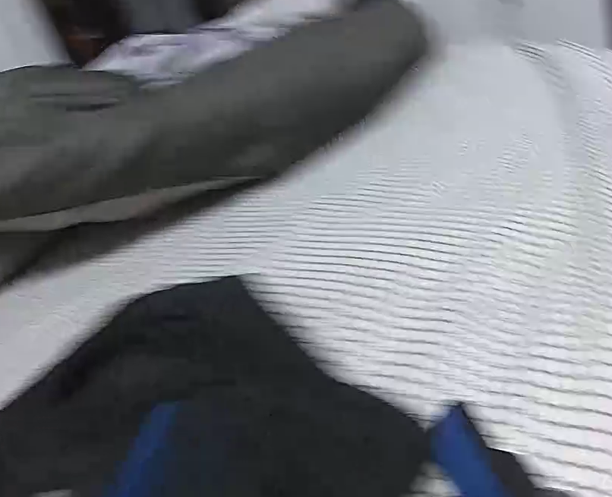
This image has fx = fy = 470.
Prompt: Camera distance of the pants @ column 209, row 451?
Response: approx. 24.5 centimetres

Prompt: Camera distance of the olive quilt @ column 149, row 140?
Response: approx. 54.1 centimetres

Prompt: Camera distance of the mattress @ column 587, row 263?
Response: approx. 30.3 centimetres

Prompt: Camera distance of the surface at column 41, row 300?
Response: approx. 55.2 centimetres

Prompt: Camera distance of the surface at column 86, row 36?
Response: approx. 294.3 centimetres

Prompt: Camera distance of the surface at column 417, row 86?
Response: approx. 71.0 centimetres

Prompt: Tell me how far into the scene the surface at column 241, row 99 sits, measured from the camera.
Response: approx. 56.4 centimetres

